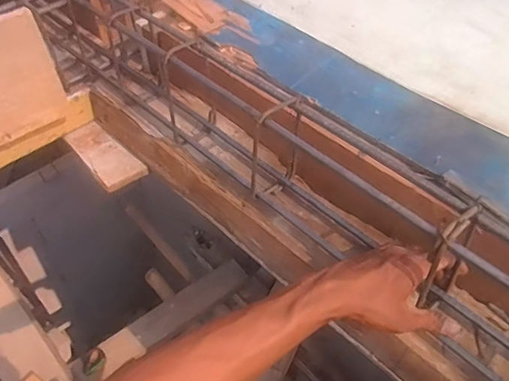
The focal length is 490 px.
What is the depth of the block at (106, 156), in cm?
81.3
